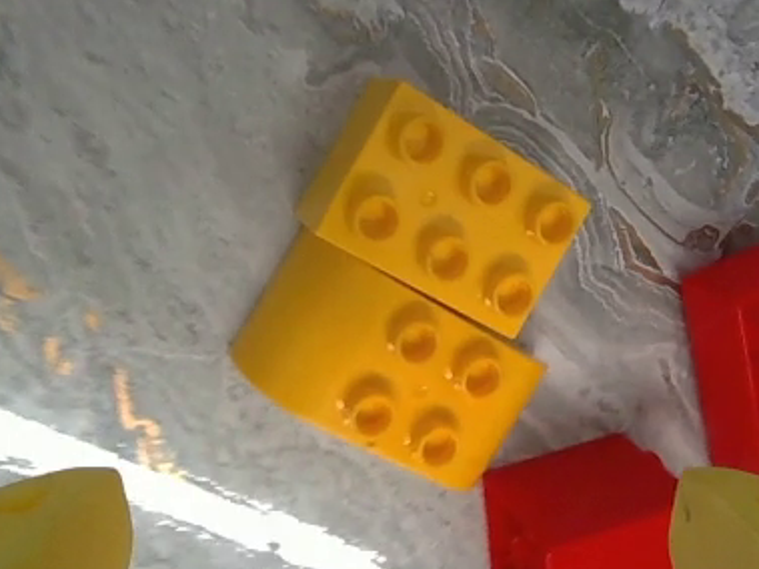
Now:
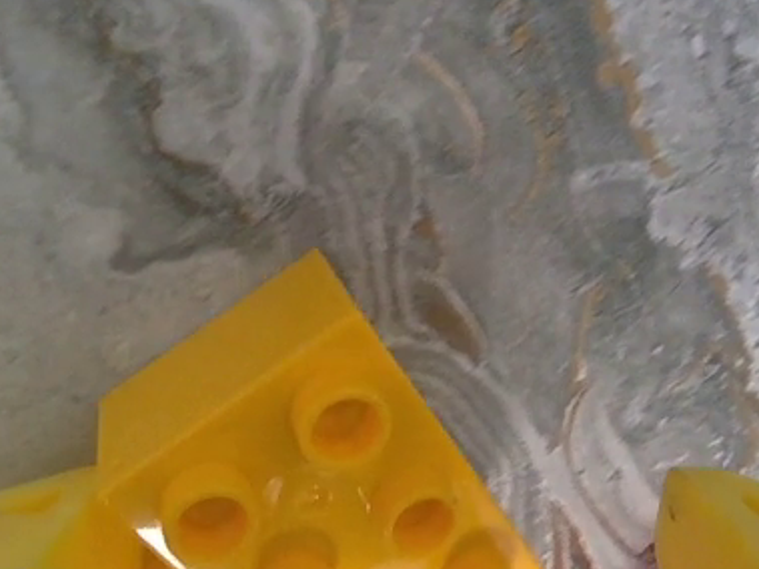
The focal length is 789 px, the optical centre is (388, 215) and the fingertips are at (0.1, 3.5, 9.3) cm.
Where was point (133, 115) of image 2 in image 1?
out of view
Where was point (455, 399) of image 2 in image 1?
[526, 140]
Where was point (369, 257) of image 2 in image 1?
[451, 52]
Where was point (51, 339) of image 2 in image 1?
[282, 134]
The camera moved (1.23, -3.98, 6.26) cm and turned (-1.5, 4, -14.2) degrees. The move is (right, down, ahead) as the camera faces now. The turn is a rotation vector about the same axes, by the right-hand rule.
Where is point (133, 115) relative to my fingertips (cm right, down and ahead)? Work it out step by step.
Same point in image 1: out of view, so can't triangulate
Estimated depth ≈ 8.4 cm
Right of the camera = (x - centre x) * depth / focal length = (133 - 388) * 8.4 / 789 = -2.7 cm
Down from the camera = (y - centre y) * depth / focal length = (115 - 215) * 8.4 / 789 = -1.1 cm
From the fingertips = (right, down, depth) - fingertips = (-2.7, -1.1, 8.4) - (0.1, 3.5, 9.3) = (-2.8, -4.6, -0.9) cm
Between the fingers? no
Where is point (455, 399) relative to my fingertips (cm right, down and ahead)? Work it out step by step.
Same point in image 1: (526, 140)
Lens distortion: small
With the camera's turn undone = (526, 140) rotated by (1.5, -4, 14.2) degrees = (487, 149)
Disparity in y = 149 - 399 = -250 px
Pixels from centre = 149 - 215 = -66 px
Depth = (focal length * move down - pixels from centre * move ahead) / disparity = (789 * (-3.98) - (-66) * 6.26) / (-250) = (-3140.22 - (-413.16)) / (-250) = -2727.06 / (-250) = 10.9 cm
Right of the camera = (x - centre x) * depth / focal length = (455 - 388) * 10.9 / 789 = 0.9 cm
Down from the camera = (y - centre y) * depth / focal length = (399 - 215) * 10.9 / 789 = 2.5 cm
From the fingertips = (right, down, depth) - fingertips = (0.9, 2.5, 10.9) - (0.1, 3.5, 9.3) = (0.8, -1.0, 1.6) cm
Between the fingers? no
